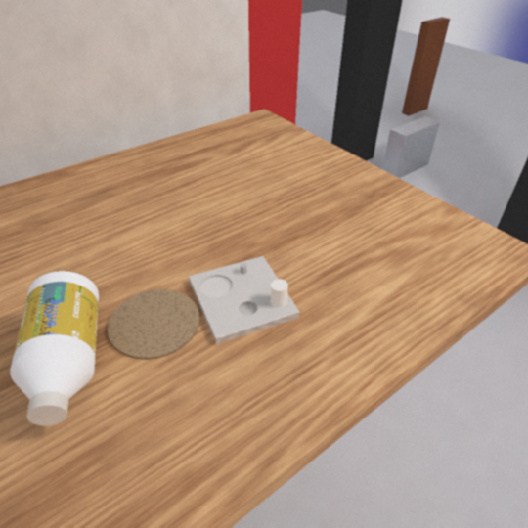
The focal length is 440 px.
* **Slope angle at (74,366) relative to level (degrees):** 65
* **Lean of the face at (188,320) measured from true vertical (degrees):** 90
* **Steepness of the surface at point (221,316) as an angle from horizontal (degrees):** 0
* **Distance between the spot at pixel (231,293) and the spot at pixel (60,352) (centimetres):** 19.3
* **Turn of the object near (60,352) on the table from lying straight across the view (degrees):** 76
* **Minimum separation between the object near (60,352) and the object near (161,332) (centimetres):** 1.5
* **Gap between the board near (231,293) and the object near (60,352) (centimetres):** 10.4
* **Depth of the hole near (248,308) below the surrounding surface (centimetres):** 0.6
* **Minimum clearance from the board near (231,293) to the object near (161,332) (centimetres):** 0.4
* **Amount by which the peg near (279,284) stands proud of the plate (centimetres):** 2.6
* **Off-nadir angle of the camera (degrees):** 49
